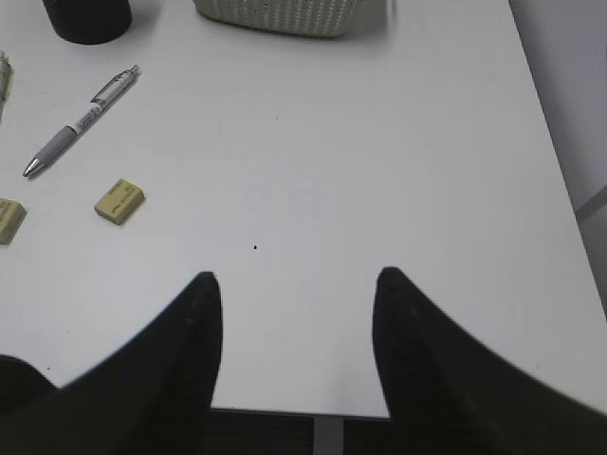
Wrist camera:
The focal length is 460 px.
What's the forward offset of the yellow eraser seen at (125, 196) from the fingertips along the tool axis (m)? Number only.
0.231
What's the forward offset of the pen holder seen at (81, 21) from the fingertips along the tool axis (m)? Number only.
0.367
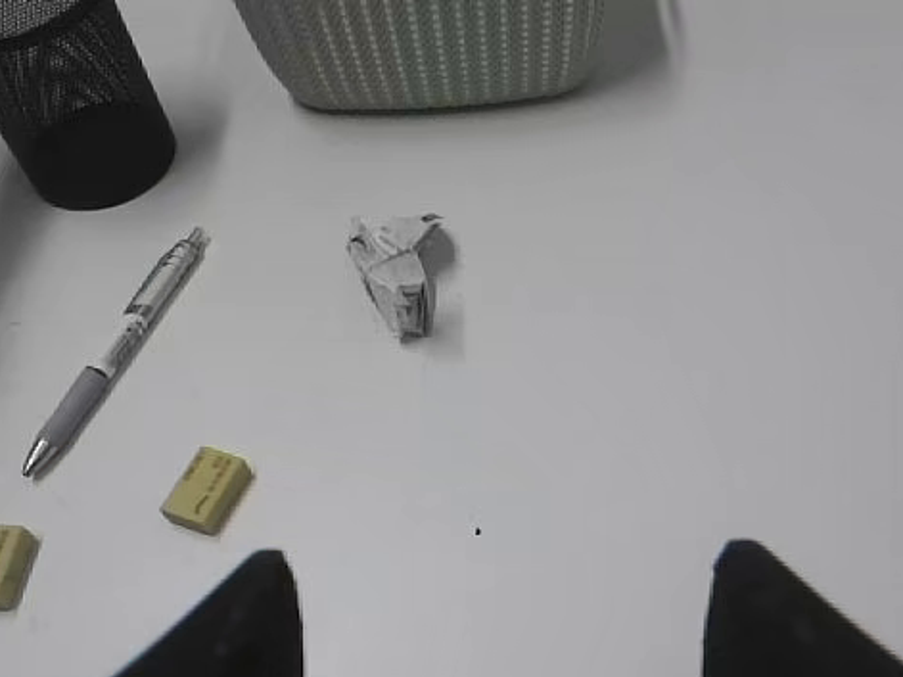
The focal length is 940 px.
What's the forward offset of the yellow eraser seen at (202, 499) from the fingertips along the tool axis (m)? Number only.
0.223
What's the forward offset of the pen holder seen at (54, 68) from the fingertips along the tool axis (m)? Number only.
0.350
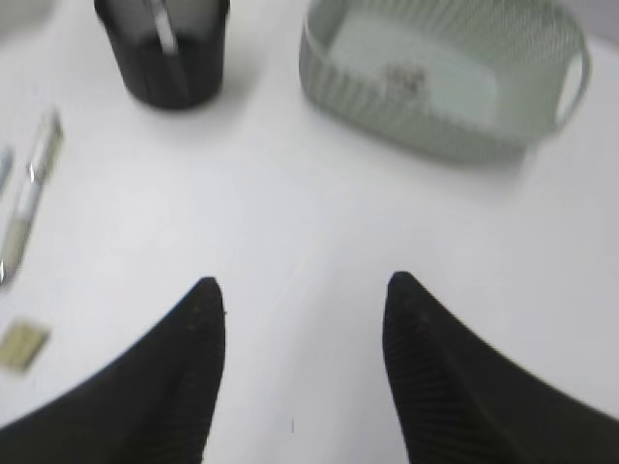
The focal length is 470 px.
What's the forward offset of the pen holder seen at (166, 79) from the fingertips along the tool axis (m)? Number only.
0.242
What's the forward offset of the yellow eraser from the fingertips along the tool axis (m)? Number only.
0.148
